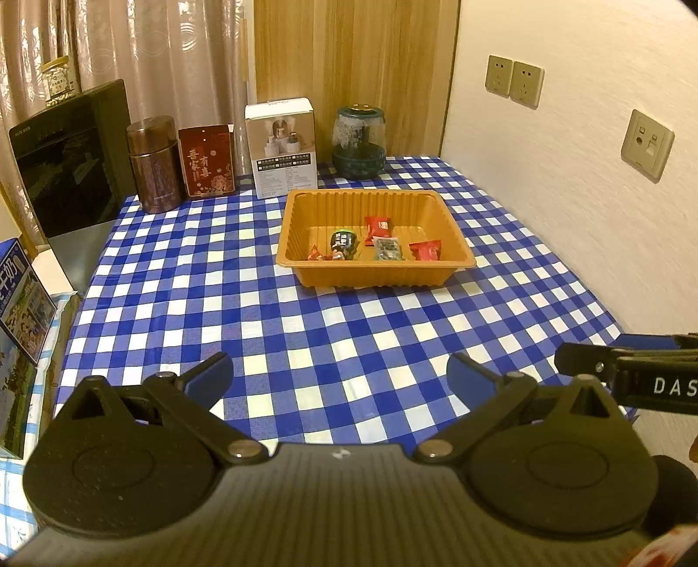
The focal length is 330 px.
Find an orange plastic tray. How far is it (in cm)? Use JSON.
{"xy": [306, 275], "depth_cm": 44.2}
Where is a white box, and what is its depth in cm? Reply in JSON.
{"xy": [282, 146], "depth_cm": 60.1}
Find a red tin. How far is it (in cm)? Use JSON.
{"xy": [207, 162], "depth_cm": 60.5}
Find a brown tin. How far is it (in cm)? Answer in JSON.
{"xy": [154, 164], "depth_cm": 54.9}
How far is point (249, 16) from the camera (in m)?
0.53
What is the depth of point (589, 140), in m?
0.41
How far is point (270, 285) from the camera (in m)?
0.47
